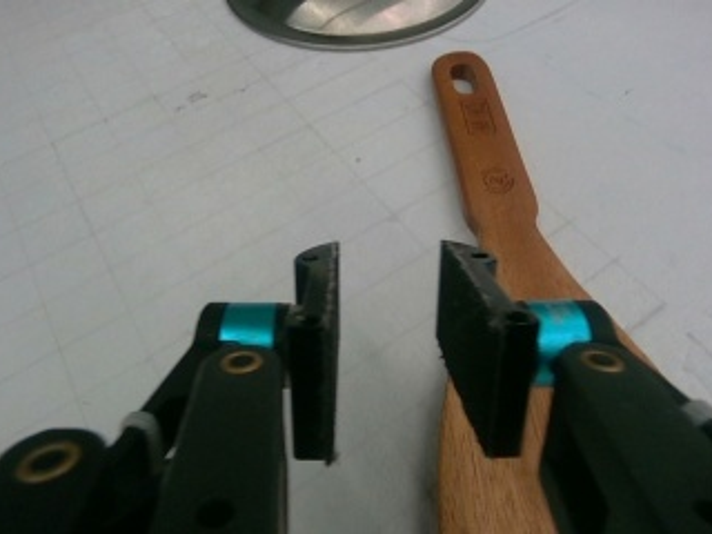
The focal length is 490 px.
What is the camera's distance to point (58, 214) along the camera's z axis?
7.16 inches

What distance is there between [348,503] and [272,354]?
0.076m

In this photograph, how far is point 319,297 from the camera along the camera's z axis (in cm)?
7.9

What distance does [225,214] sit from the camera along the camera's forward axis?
179mm

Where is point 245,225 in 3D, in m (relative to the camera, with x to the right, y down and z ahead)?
(-0.040, -0.015, 0.176)

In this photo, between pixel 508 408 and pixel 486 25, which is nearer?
pixel 508 408

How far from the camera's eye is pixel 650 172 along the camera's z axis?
0.182 m

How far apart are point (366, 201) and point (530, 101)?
0.087 meters

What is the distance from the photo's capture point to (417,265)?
0.164m

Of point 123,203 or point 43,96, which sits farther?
point 43,96

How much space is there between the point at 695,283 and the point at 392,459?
112mm

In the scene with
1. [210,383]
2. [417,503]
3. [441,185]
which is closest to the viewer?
[210,383]

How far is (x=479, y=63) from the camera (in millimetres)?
208

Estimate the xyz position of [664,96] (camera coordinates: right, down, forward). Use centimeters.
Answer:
(12.8, -7.1, 20.4)

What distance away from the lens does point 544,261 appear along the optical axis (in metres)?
0.154

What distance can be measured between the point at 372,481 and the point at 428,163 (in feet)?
0.382

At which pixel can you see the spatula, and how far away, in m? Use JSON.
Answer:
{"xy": [495, 185], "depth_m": 0.170}

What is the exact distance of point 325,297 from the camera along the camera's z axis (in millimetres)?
80
